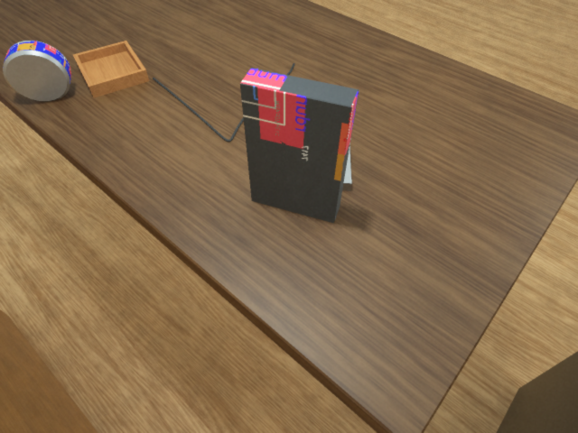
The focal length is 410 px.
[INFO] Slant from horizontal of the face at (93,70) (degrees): 0
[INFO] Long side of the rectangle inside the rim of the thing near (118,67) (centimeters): 9.2
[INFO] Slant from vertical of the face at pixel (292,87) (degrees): 90
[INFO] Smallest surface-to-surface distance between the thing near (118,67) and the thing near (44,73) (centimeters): 1.6
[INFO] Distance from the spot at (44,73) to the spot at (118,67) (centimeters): 12.1
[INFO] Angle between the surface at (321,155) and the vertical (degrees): 0
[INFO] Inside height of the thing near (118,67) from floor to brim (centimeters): 1.5
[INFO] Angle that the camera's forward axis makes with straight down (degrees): 38
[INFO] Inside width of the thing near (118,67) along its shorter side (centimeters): 7.9
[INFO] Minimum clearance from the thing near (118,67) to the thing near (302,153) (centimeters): 30.0
